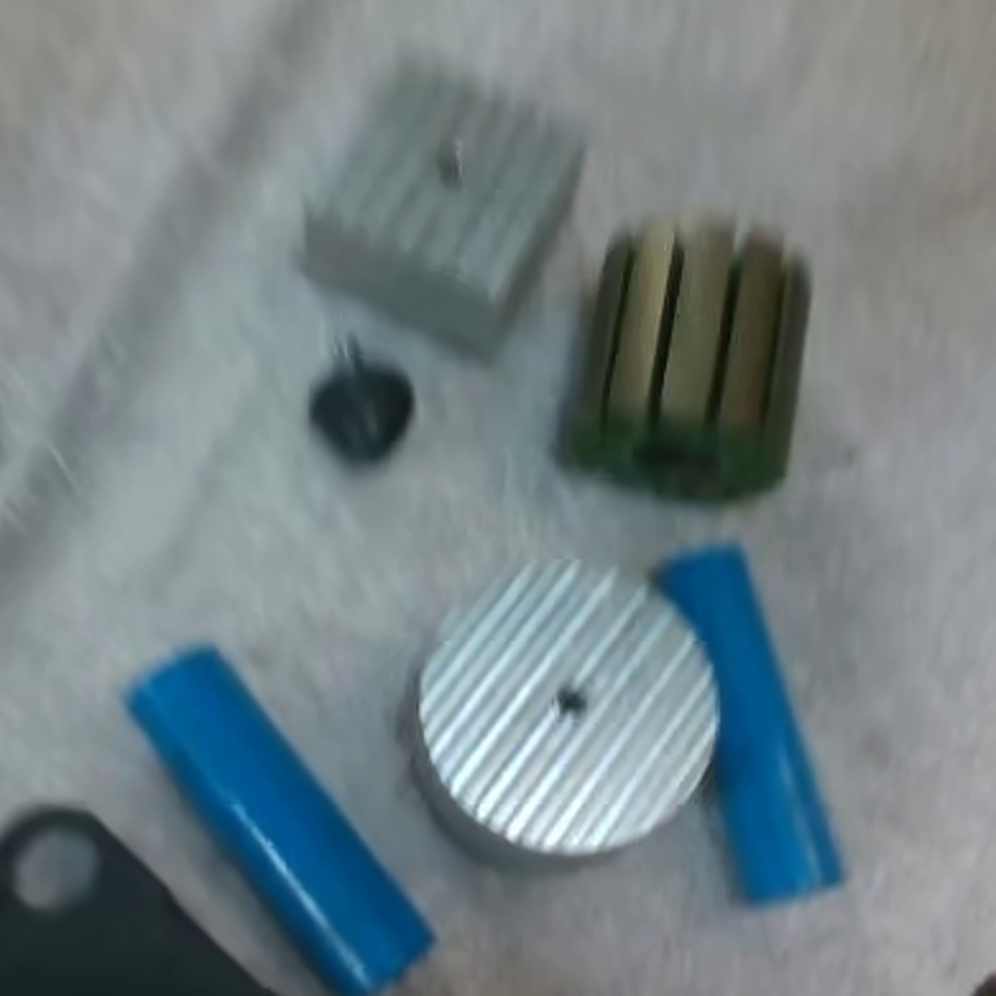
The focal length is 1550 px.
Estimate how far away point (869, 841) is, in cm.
27.1
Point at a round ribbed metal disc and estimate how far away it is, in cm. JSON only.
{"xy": [568, 708], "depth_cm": 24.4}
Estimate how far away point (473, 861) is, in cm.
25.9
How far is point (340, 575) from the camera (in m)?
0.27
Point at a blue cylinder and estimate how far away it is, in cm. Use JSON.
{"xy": [238, 772], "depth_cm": 24.3}
